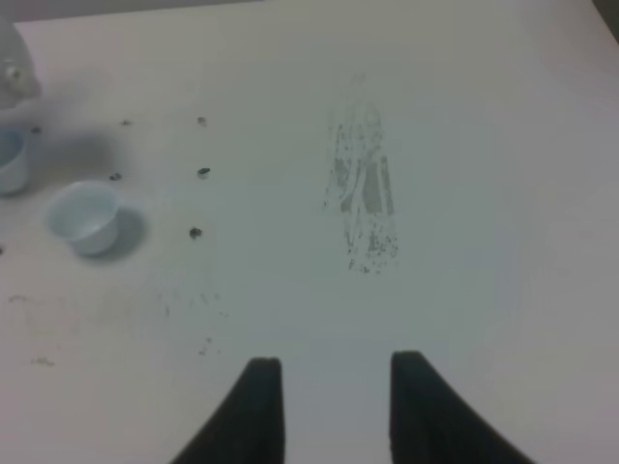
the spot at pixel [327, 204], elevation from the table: 0.0 inches
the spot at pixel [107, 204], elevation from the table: 1.4 inches
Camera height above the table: 14.2 inches
